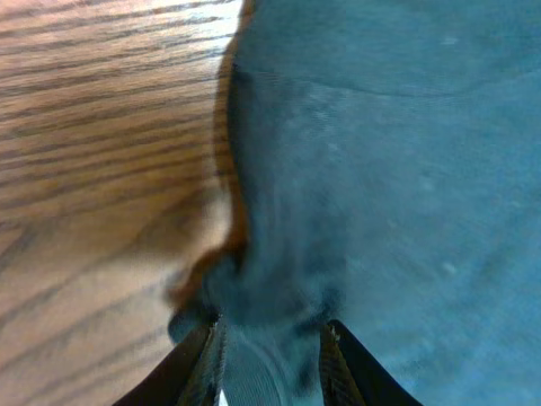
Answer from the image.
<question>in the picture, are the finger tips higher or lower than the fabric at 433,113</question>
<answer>Lower.</answer>
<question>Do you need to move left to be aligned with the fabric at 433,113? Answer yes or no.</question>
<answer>No.</answer>
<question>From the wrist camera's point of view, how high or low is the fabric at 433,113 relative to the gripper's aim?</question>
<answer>Up 47 mm.</answer>
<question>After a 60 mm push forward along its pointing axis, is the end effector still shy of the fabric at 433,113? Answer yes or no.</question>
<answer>No.</answer>
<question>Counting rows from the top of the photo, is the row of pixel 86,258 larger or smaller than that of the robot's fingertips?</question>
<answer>Smaller.</answer>
